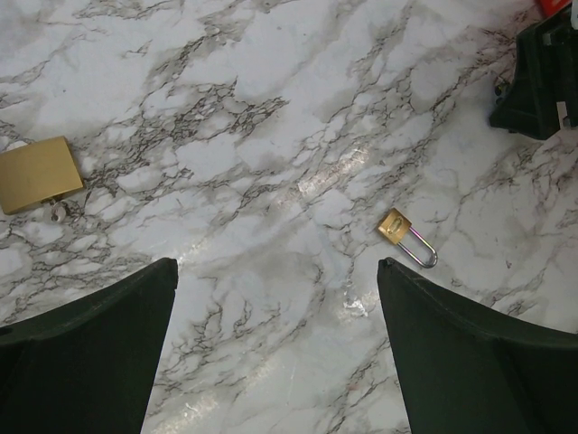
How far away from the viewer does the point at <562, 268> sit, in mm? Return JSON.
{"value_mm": 403}

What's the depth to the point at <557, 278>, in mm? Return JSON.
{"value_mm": 401}

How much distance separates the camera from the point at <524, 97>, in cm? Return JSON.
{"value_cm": 33.9}

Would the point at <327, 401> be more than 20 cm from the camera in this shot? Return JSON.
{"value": true}

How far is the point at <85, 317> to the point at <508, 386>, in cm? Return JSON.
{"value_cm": 9.1}

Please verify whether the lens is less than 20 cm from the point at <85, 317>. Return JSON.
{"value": true}

